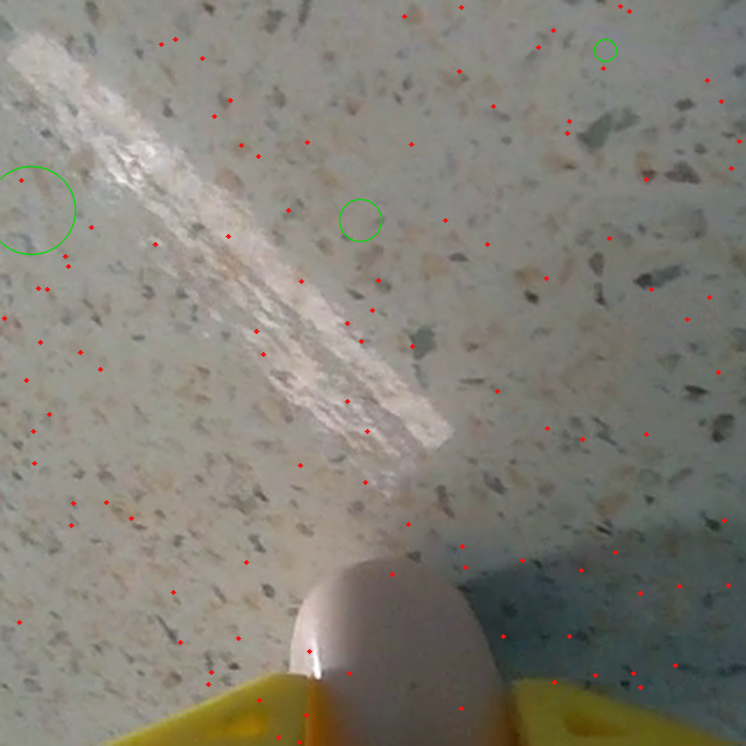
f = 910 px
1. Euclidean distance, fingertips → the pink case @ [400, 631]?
10 millimeters
